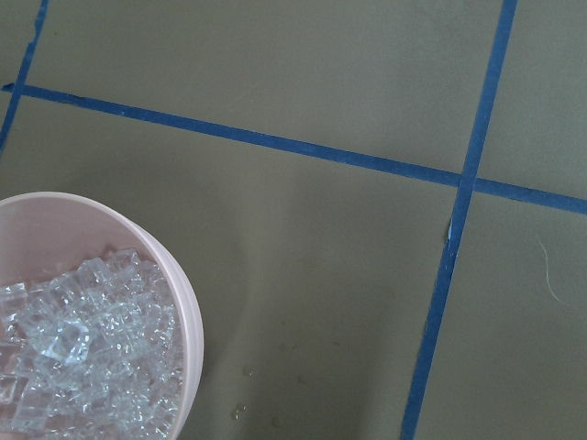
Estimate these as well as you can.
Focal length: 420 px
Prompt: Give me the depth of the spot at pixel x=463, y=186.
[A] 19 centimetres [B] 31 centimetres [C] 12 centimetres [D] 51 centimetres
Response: [B] 31 centimetres

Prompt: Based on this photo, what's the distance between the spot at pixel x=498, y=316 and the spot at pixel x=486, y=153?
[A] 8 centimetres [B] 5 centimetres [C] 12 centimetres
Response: [C] 12 centimetres

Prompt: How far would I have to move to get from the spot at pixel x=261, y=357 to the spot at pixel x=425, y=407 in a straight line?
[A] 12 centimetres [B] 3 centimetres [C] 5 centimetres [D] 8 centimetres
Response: [A] 12 centimetres

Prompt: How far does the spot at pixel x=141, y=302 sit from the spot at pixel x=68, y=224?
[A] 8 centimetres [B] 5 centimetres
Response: [A] 8 centimetres

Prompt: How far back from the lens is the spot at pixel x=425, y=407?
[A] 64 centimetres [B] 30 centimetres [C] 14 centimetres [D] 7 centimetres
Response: [B] 30 centimetres

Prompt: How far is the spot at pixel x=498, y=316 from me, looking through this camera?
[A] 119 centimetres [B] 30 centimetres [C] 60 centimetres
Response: [B] 30 centimetres

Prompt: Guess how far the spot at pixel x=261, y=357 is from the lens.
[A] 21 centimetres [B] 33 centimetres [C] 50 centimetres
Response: [B] 33 centimetres

